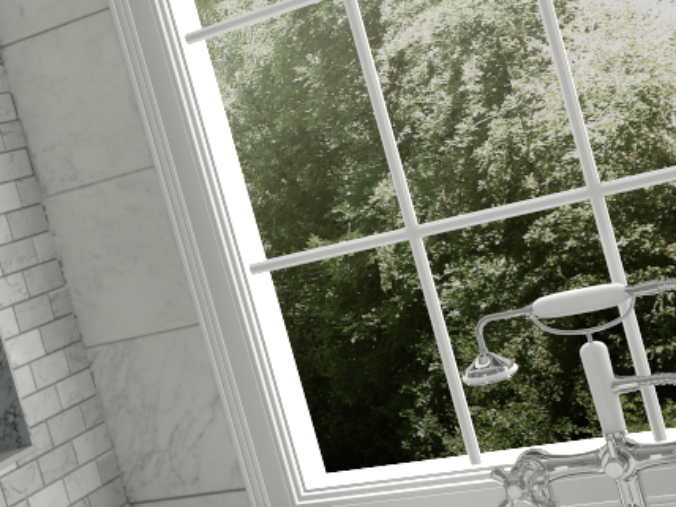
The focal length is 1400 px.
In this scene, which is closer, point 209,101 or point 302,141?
point 209,101

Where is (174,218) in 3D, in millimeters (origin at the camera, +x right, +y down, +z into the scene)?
(-362, -77, 3076)

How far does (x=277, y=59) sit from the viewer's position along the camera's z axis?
28.1ft

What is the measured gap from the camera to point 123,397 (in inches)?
127

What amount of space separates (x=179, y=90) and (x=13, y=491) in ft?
3.06

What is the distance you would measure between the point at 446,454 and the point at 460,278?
3.62ft

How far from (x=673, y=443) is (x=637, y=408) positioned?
18.5ft

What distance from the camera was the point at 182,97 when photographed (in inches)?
118

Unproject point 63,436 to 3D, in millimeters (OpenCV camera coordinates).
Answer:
(-618, 414, 3120)

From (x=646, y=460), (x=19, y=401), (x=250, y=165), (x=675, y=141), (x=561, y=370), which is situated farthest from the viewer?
(x=250, y=165)

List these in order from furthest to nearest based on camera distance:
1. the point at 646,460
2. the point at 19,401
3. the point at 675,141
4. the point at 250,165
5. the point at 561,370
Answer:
the point at 250,165, the point at 561,370, the point at 675,141, the point at 19,401, the point at 646,460

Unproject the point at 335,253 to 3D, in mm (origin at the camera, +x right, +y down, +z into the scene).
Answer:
(-7, 0, 2967)

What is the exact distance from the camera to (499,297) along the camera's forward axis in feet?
27.2

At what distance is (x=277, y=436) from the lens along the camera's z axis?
308cm

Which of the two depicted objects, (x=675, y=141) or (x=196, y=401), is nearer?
(x=196, y=401)

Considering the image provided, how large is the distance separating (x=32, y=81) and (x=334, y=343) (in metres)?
5.74

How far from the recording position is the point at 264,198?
879 centimetres

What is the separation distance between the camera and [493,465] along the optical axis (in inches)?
114

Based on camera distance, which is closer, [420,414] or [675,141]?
[675,141]

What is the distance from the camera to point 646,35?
765 cm

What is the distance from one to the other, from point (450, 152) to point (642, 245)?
1.19 meters

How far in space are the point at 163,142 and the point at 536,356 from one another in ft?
18.0

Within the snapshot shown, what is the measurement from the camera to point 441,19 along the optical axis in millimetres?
8089
